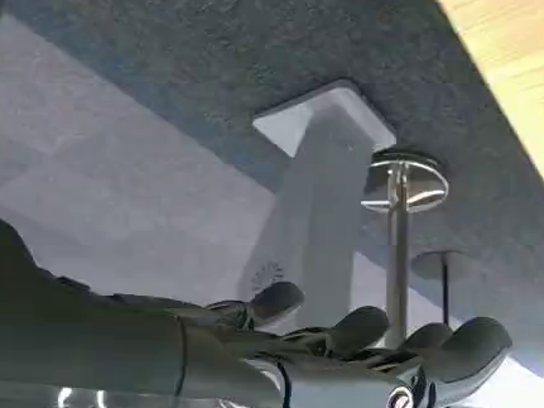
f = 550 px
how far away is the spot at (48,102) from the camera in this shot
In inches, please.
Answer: 68.7 inches
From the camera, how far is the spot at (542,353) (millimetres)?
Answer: 3380 millimetres
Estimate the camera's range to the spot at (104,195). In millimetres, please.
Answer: 2184 millimetres
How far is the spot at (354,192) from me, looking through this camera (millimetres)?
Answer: 1459 millimetres
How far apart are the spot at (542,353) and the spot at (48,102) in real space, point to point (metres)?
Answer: 3.207 metres
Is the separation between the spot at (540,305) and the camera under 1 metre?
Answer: No
